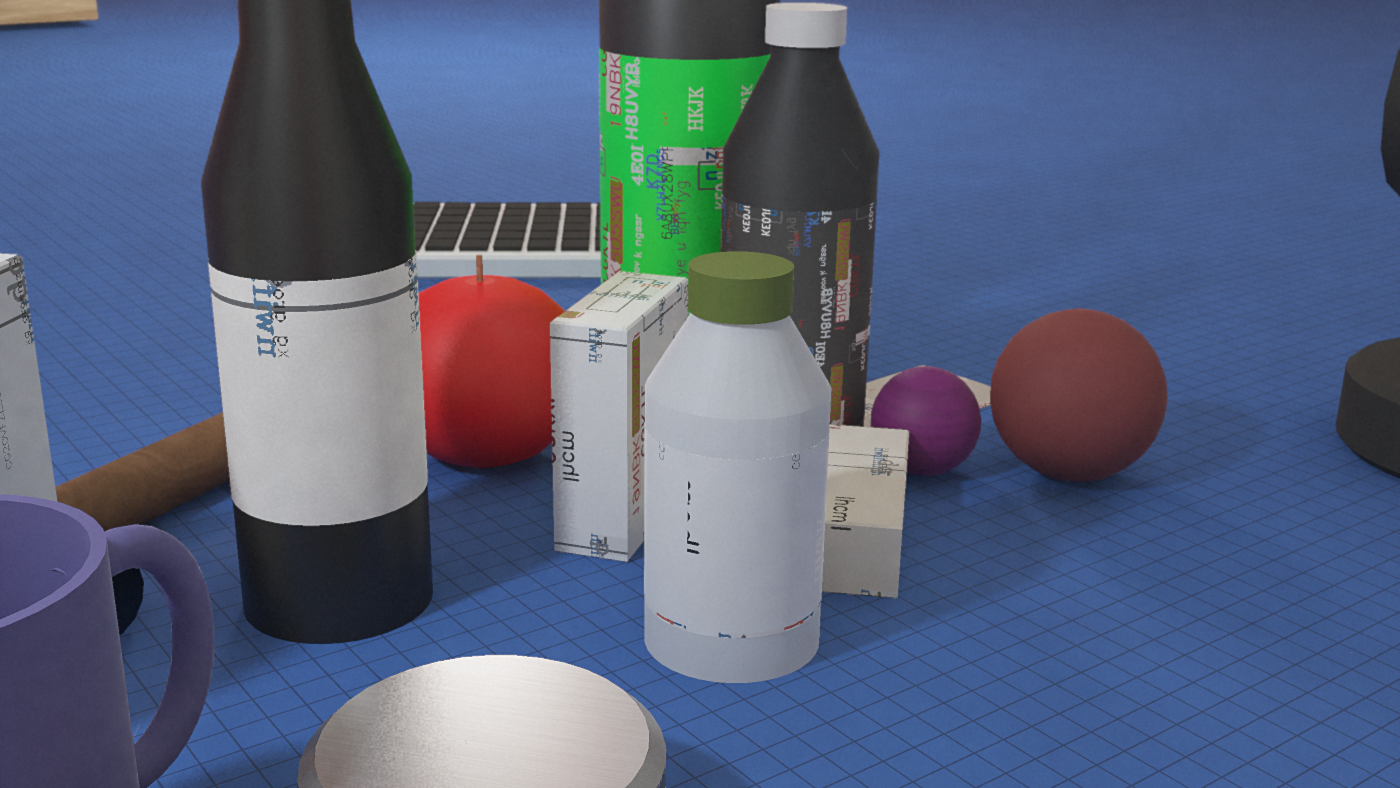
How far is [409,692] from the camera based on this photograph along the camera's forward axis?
0.37 m

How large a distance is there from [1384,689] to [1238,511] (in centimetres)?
12.6

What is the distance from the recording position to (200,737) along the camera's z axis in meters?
0.41

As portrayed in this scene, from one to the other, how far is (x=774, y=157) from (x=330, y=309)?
0.19 metres

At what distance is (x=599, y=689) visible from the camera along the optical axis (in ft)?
1.22

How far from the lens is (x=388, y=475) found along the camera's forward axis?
45.1 cm

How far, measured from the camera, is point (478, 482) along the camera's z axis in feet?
1.89

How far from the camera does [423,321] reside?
0.56 m

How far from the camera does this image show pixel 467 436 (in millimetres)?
558

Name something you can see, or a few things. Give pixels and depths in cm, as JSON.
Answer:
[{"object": "box", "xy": [607, 409], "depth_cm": 49.7}, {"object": "ball", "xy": [1078, 395], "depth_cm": 54.9}]

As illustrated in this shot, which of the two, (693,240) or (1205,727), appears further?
(693,240)

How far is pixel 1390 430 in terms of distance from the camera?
59.0cm

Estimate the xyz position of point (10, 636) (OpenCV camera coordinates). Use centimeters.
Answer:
(-12.6, 4.4, 27.5)

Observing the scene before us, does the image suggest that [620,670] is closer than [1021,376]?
Yes

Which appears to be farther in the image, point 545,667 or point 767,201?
point 767,201

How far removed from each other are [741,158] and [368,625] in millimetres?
220

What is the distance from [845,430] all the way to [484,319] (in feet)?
0.46

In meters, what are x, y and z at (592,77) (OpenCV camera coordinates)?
(-0.112, -0.330, 1.569)
